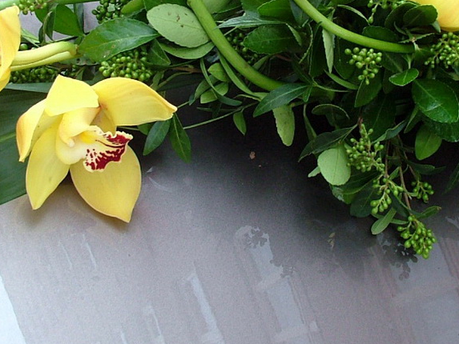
Input: How much distance lies between the green leaf at pixel (114, 38) and the spot at (184, 275), point to point? A rough figure will do.
Output: 0.16 m or so.
Input: Can you estimate how far the spot at (430, 100) is from the spot at (446, 332)? A rough figure will do.
Output: About 0.15 m apart.
Input: What distance separates the green leaf at pixel (114, 38) from the camera? A rough figure will do.
Output: 0.66 m, roughly.
Input: From the camera, how far is the spot at (219, 259)? A rough figure will do.
Output: Its depth is about 0.66 m.
Input: Camera-to-spot at (184, 275) range? A rough figure will do.
Output: About 0.66 m from the camera.
Input: What's the camera's distance to the spot at (430, 100)? A rough figure will do.
Output: Somewhere near 0.64 m.
